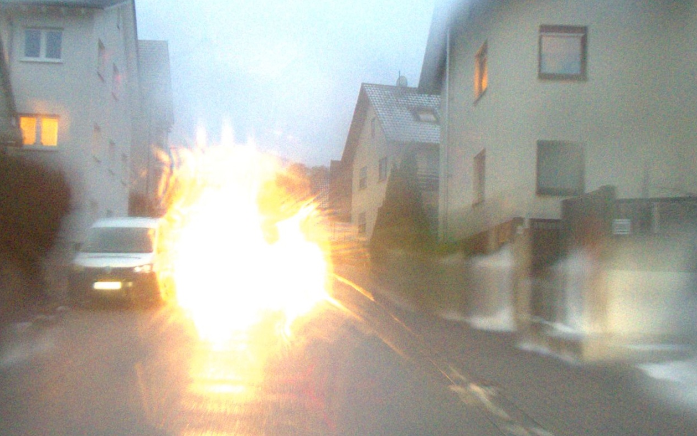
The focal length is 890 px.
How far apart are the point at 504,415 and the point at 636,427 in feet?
3.78

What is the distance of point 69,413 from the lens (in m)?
7.45

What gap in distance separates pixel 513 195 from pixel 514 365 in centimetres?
1209

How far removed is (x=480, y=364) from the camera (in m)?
10.3

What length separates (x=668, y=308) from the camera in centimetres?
1333

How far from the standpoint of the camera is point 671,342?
1176 centimetres

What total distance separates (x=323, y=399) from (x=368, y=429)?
1.25 m

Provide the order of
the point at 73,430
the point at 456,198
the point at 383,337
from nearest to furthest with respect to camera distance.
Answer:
the point at 73,430 → the point at 383,337 → the point at 456,198

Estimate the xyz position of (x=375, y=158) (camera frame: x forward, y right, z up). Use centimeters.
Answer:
(5560, 166, 349)

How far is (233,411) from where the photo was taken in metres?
7.69

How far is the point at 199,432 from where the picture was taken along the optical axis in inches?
278

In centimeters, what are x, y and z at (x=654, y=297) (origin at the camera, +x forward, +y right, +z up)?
(1333, 451, -112)

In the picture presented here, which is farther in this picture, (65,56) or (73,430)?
(65,56)

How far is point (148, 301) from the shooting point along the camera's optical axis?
1775cm

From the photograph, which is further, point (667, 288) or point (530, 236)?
point (530, 236)

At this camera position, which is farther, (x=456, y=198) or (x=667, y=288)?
(x=456, y=198)

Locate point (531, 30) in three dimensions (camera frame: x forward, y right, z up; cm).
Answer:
(2242, 453, 444)

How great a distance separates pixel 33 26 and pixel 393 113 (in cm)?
2628

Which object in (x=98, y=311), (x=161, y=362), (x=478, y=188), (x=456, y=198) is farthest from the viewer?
(x=456, y=198)

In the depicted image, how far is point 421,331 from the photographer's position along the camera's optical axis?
1382cm

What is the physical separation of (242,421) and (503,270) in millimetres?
14185

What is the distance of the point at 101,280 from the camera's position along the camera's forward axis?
57.2ft

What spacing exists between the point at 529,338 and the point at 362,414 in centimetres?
538
